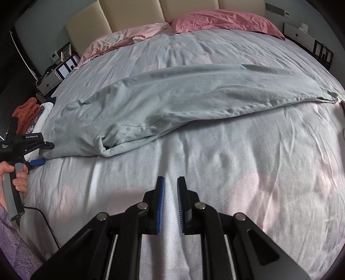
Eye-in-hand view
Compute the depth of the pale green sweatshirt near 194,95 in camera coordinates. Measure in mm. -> Roughly 202 mm
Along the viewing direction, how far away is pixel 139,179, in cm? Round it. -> Roughly 16 cm
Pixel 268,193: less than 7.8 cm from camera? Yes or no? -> No
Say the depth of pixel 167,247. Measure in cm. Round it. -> Roughly 11 cm
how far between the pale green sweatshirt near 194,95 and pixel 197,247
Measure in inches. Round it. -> Roughly 8 in
